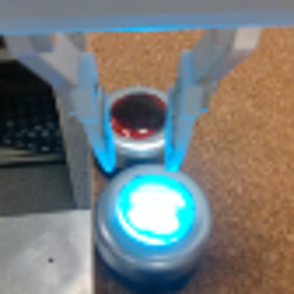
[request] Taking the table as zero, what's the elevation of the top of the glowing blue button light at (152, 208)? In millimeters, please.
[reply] 44 mm
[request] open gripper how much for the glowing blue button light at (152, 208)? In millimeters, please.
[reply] 43 mm
